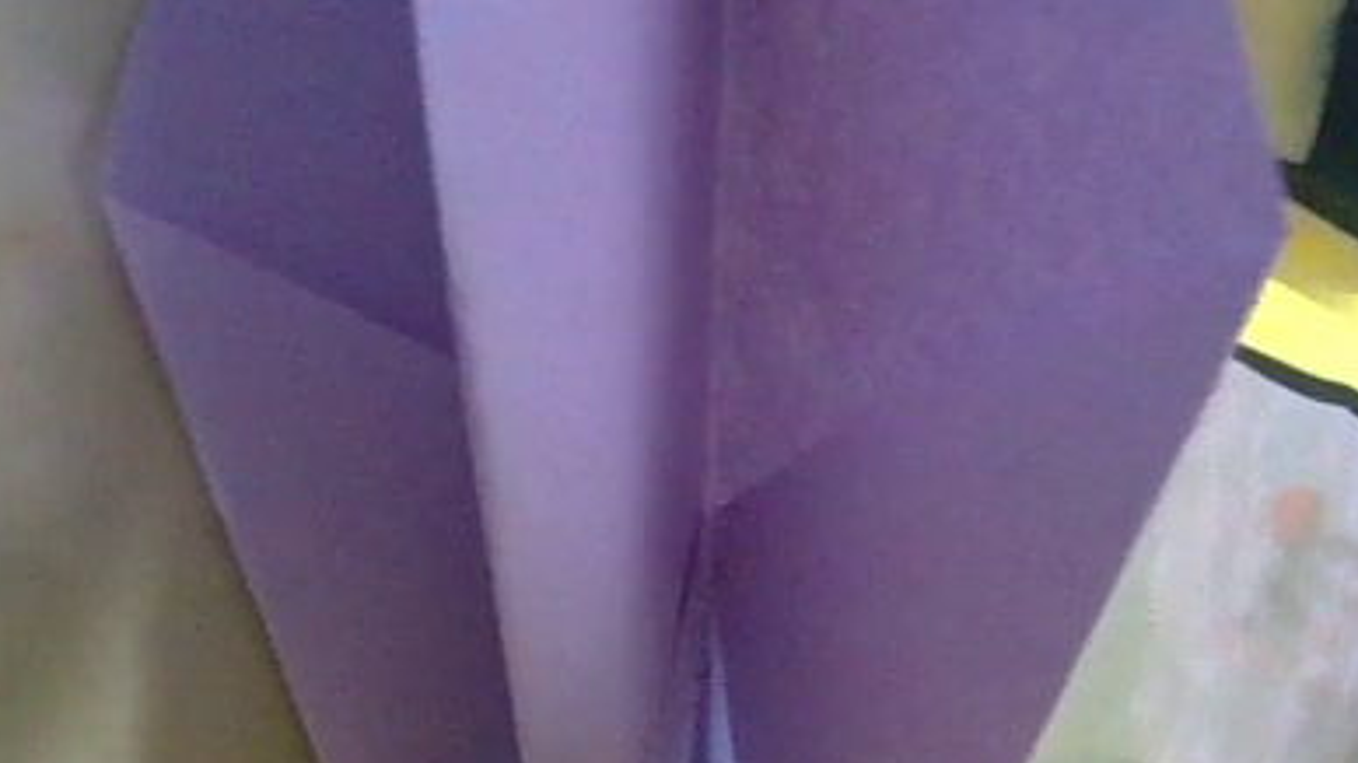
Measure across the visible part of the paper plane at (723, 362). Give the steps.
Real size: about 5.3 cm
Edge pixels: (215, 502), (1278, 210)
Apparent size = sqrt((1278 - 215)^2 + (502 - 210)^2) = 1102 px
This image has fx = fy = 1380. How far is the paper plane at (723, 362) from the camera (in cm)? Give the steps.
Distance from the camera = focal length * real size / apparent size = 1380 * 5.3 / 1102 = 6.6 cm
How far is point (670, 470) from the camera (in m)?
0.072
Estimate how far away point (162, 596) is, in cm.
7.4
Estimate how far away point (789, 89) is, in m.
0.066
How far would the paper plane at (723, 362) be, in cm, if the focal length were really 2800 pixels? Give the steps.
Distance from the camera = focal length * real size / apparent size = 2800 * 5.3 / 1102 = 13.5 cm
